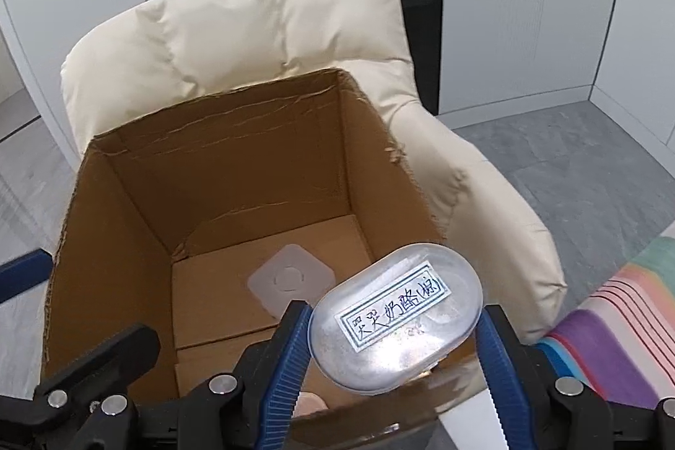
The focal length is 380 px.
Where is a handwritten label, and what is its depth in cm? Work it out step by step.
Pixel: (422, 288)
Opposite edges: (345, 335), (440, 277)
Size in the image = sqrt((440 - 345)^2 + (335 - 277)^2) = 111 px
Physical size ≈ 3.4 cm
Distance from the camera = focal length * physical size / size in the image = 380 * 3.4 / 111 = 11.6 cm
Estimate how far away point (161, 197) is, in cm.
38.6
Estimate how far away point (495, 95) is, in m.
1.268
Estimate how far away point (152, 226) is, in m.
0.404
